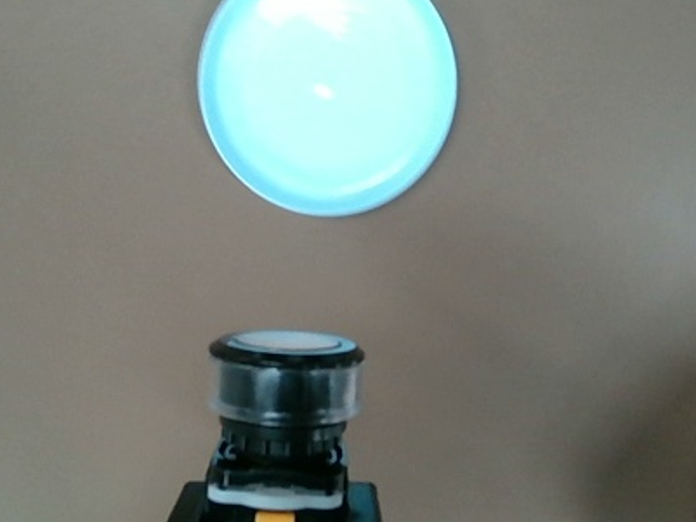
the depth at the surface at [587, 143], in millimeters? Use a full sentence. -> Along the camera's viewing axis, the surface at [587, 143] is 512 mm out.
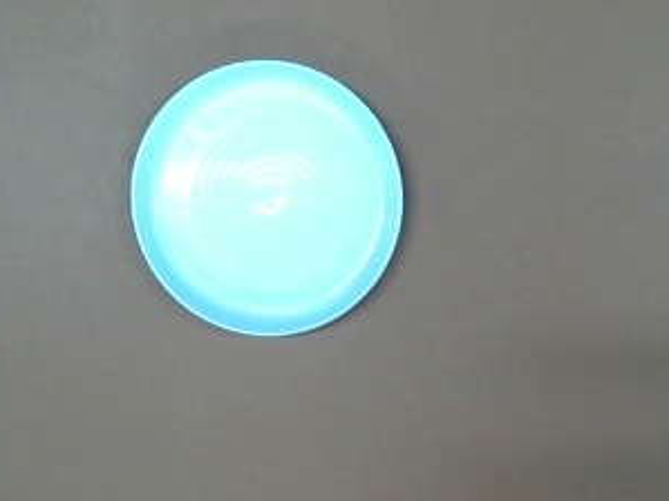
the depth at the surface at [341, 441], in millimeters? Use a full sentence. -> Along the camera's viewing axis, the surface at [341, 441] is 622 mm out.
